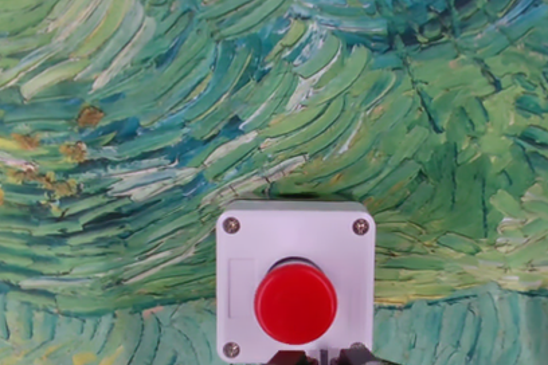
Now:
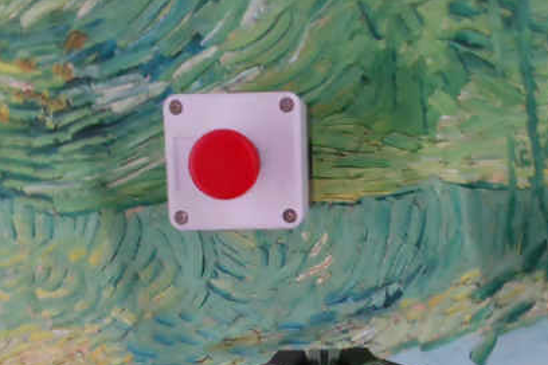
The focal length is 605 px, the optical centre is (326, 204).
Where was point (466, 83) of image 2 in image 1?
[531, 185]
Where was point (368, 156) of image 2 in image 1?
[421, 257]
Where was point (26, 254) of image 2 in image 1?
[20, 356]
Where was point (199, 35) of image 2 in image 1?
[237, 118]
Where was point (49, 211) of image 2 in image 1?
[50, 309]
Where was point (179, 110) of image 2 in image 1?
[235, 229]
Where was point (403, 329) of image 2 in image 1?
out of view
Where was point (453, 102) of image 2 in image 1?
[516, 204]
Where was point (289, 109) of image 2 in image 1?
[363, 231]
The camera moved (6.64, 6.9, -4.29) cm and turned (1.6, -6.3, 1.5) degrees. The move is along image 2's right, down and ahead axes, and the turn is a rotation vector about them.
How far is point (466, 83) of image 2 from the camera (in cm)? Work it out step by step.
In image 1: (531, 185)
Lens distortion: small
Without the rotation = (531, 185) rotated by (-1.6, 6.3, -1.5) degrees = (608, 195)
Shift in x = 608 - 466 = 142 px
Pixels from centre = 608 - 326 = 282 px
Depth = (focal length * move right - pixels from centre * move ahead) / shift = (605 * 6.64 - 282 * (-4.29)) / 142 = (4017.2 - (-1209.78)) / 142 = 5226.98 / 142 = 36.8 cm
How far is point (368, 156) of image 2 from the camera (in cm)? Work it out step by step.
In image 1: (421, 257)
Lens distortion: small
Without the rotation = (421, 257) rotated by (-1.6, 6.3, -1.5) degrees = (493, 272)
Shift in x = 493 - 368 = 125 px
Pixels from centre = 493 - 326 = 167 px
Depth = (focal length * move right - pixels from centre * move ahead) / shift = (605 * 6.64 - 167 * (-4.29)) / 125 = (4017.2 - (-716.43)) / 125 = 4733.63 / 125 = 37.9 cm
